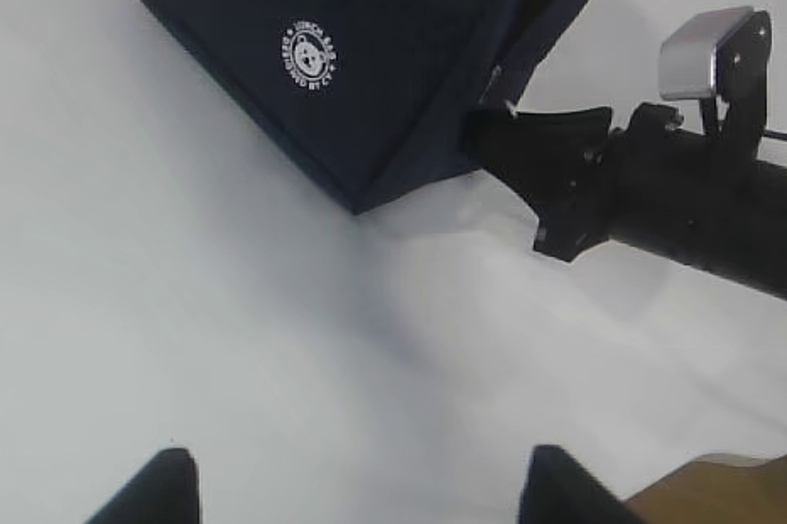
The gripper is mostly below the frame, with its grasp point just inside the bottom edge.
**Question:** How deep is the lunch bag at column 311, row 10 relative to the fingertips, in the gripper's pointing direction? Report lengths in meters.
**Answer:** 0.314 meters

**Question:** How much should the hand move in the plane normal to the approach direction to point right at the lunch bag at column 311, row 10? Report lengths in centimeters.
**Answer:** Left: 2.1 centimeters; up: 5.3 centimeters

